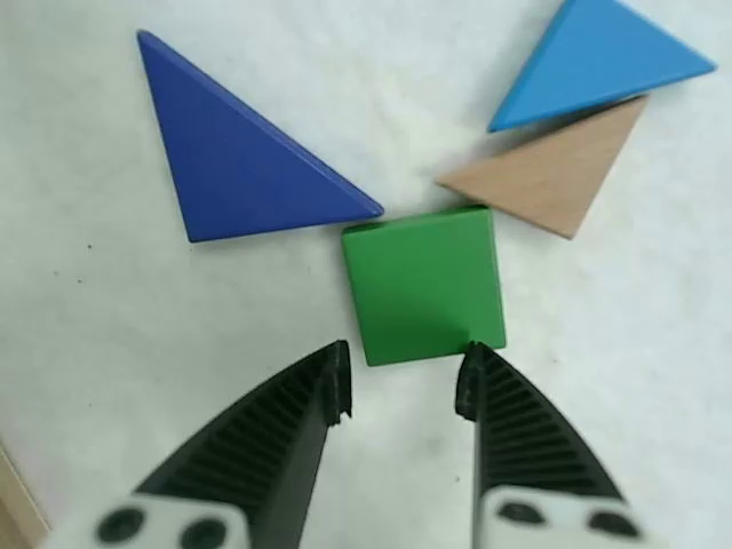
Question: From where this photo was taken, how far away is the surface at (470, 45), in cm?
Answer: Around 11.3cm

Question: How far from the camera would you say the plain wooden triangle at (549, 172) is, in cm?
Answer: Around 11.2cm

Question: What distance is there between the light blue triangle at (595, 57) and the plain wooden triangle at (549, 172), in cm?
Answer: Around 2.4cm

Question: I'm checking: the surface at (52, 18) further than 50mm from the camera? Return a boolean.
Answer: True

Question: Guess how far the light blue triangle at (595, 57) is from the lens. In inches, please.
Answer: Around 4.1in

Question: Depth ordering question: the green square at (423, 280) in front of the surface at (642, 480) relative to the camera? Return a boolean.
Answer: True

